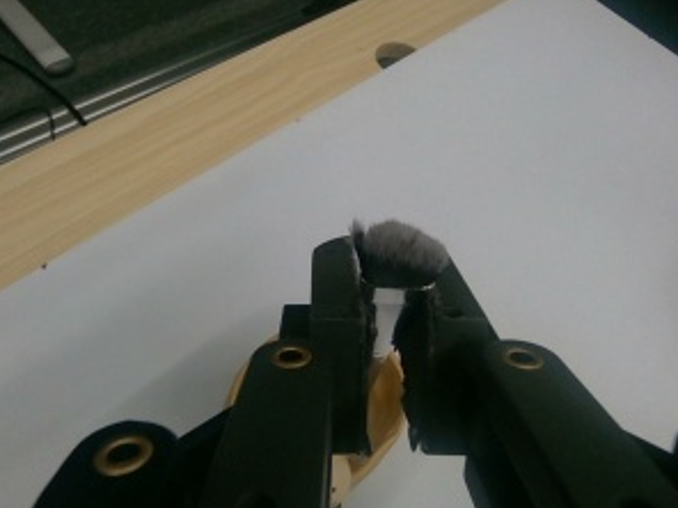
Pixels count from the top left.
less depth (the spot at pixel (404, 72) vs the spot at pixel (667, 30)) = The spot at pixel (404, 72)
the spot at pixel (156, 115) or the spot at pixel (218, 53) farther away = The spot at pixel (218, 53)
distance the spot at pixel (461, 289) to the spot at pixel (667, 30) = 25.8 in
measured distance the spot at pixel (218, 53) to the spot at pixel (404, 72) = 40.4 in
